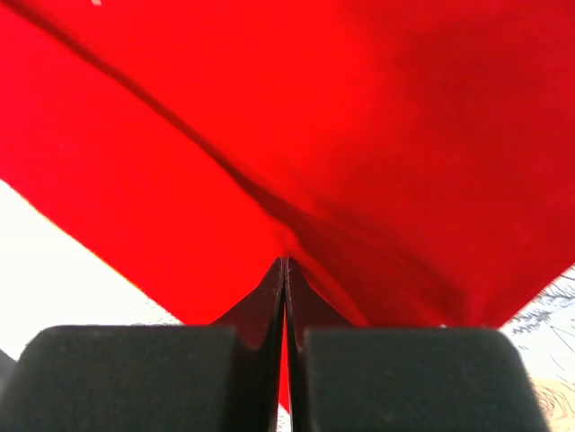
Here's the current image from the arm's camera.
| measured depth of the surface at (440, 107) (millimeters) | 112 |
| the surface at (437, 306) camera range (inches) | 5.7 |
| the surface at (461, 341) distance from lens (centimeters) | 3.3 |
